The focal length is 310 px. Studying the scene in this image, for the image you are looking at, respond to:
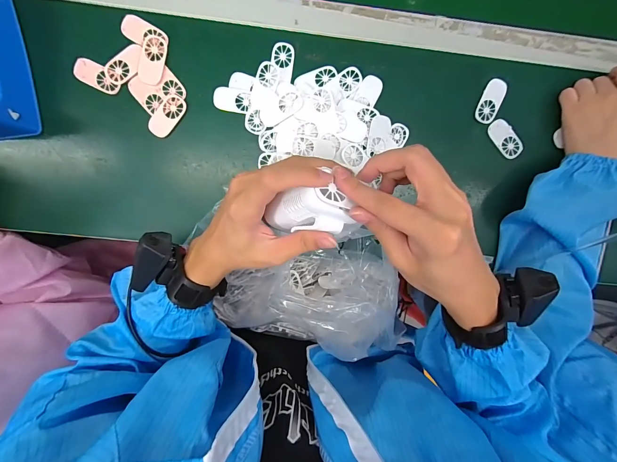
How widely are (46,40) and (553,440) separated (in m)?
0.765

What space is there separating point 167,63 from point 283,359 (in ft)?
1.321

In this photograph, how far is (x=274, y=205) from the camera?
27.1cm

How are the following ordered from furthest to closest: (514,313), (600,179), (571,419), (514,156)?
(514,156) > (600,179) > (571,419) > (514,313)

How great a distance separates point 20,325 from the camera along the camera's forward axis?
40.5 centimetres

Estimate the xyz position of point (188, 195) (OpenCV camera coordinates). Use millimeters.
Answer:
(-166, -50, 426)

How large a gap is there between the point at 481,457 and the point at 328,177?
0.238m

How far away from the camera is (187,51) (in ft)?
1.306

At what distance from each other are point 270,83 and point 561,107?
393 mm

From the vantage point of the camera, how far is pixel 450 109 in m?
0.427

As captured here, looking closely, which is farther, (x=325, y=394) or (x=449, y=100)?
(x=449, y=100)

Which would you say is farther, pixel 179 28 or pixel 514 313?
pixel 179 28

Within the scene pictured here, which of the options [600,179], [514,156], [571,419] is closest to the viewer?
[571,419]

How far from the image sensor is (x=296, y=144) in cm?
40.1

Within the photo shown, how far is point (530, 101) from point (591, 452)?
42.2 centimetres

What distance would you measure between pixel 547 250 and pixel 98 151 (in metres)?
0.610

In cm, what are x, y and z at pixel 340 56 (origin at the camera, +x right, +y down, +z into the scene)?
(4.3, -23.3, 40.9)

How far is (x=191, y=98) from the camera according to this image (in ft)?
1.326

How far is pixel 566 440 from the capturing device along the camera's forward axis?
0.338 metres

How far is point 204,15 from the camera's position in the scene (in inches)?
15.50

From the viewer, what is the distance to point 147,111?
1.321 feet

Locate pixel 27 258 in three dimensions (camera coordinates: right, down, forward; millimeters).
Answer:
(-385, 37, 420)
